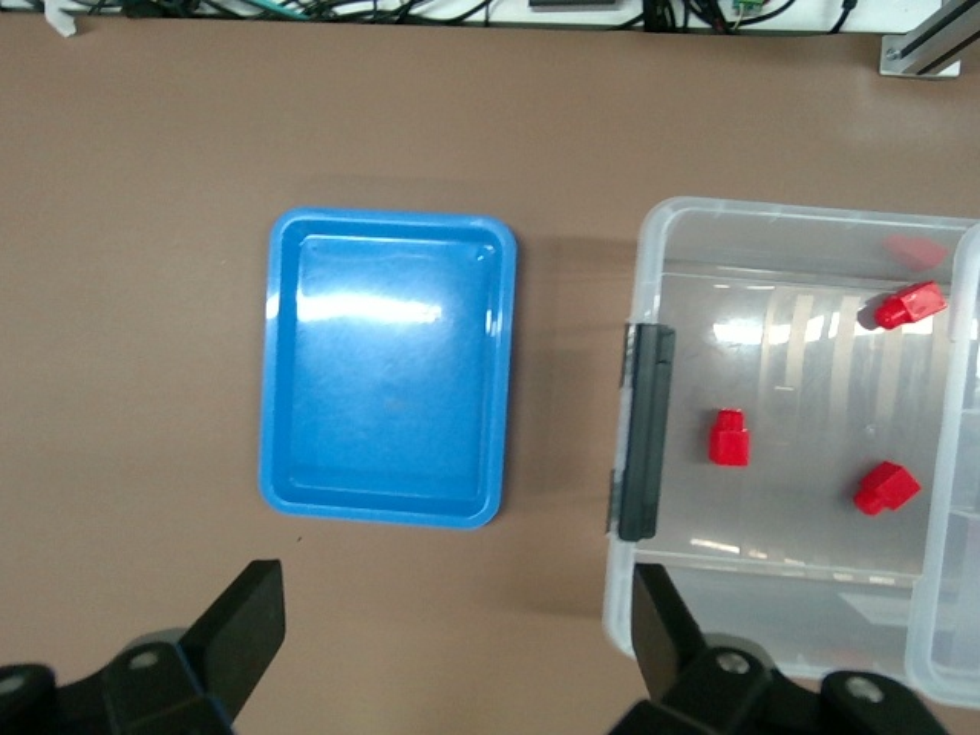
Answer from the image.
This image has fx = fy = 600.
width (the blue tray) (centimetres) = 26.7
